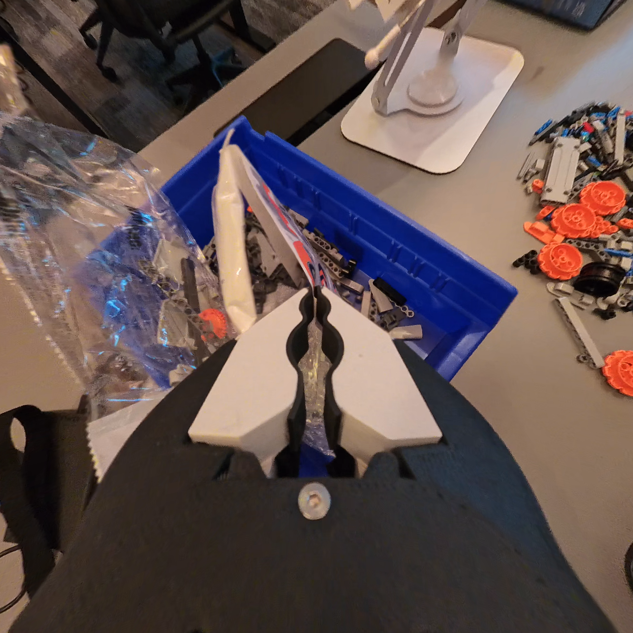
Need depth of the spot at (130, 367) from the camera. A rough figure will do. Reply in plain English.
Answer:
About 0.14m.
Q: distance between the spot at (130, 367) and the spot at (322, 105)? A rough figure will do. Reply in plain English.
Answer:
Approximately 0.42m.
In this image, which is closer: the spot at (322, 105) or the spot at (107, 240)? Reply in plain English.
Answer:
The spot at (107, 240) is nearer.
